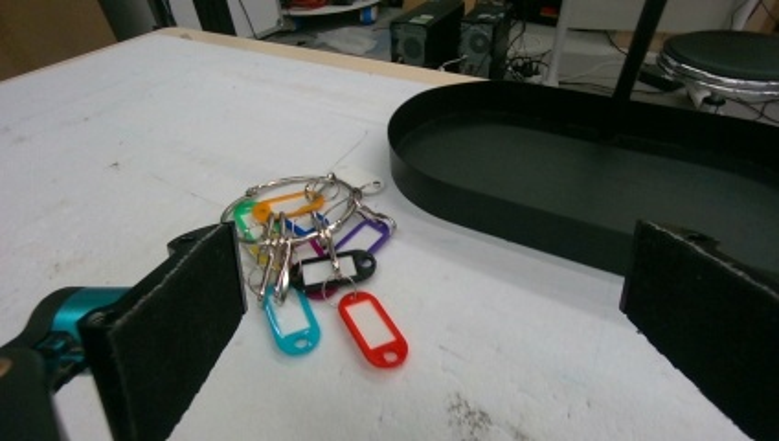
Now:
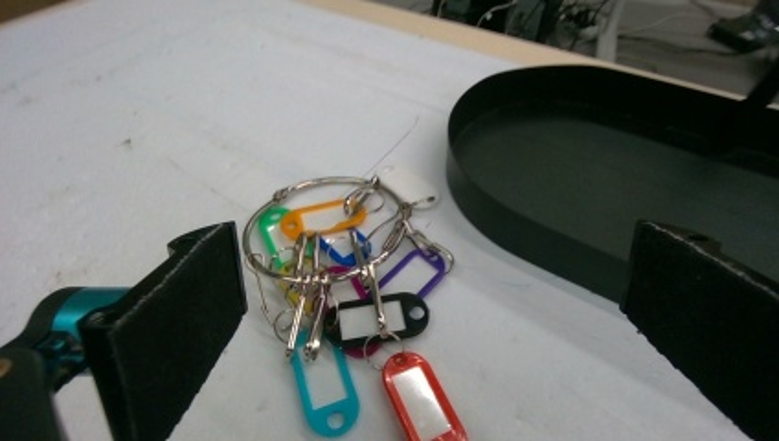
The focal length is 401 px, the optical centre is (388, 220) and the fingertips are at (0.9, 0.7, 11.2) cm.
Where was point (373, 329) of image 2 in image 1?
[331, 277]
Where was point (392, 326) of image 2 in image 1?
[345, 272]
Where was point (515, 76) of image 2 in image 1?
[441, 92]
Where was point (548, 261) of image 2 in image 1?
[471, 220]
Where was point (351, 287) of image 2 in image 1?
[311, 248]
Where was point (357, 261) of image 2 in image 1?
[316, 230]
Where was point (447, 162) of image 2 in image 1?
[391, 160]
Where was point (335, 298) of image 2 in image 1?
[298, 256]
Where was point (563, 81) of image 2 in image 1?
[481, 95]
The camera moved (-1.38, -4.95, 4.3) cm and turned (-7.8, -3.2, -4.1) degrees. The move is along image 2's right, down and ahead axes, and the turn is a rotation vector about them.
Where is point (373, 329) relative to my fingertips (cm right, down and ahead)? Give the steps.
Same point in image 1: (331, 277)
Lens distortion: small
Without the rotation = (331, 277) rotated by (7.8, 3.2, 4.1) degrees = (352, 219)
Disparity in y = 219 − 329 = -110 px
Pixels from centre = 219 − 220 = -1 px
Depth = (focal length × move down − pixels from centre × move ahead) / disparity = (401 × (-4.95) − (-1) × 4.3) / (-110) = (-1984.95 − (-4.3)) / (-110) = -1980.65 / (-110) = 18.0 cm
Right of the camera = (x − centre x) × depth / focal length = (373 − 388) × 18.0 / 401 = -0.7 cm
Down from the camera = (y − centre y) × depth / focal length = (329 − 220) × 18.0 / 401 = 4.9 cm
From the fingertips = (right, down, depth) − fingertips = (-0.7, 4.9, 18.0) − (0.9, 0.7, 11.2) = (-1.6, 4.2, 6.8) cm
Would the fingertips close on that exact spot? no
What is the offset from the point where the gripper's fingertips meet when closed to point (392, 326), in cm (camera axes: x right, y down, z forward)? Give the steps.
Same point in image 1: (345, 272)
Lens distortion: small
Without the rotation = (345, 272) rotated by (7.8, 3.2, 4.1) degrees = (366, 215)
Disparity in y = 215 − 326 = -111 px
Pixels from centre = 215 − 220 = -5 px
Depth = (focal length × move down − pixels from centre × move ahead) / disparity = (401 × (-4.95) − (-5) × 4.3) / (-111) = (-1984.95 − (-21.5)) / (-111) = -1963.45 / (-111) = 17.7 cm
Right of the camera = (x − centre x) × depth / focal length = (392 − 388) × 17.7 / 401 = 0.2 cm
Down from the camera = (y − centre y) × depth / focal length = (326 − 220) × 17.7 / 401 = 4.7 cm
From the fingertips = (right, down, depth) − fingertips = (0.2, 4.7, 17.7) − (0.9, 0.7, 11.2) = (-0.7, 4.0, 6.5) cm
Would the fingertips close on that exact spot? no
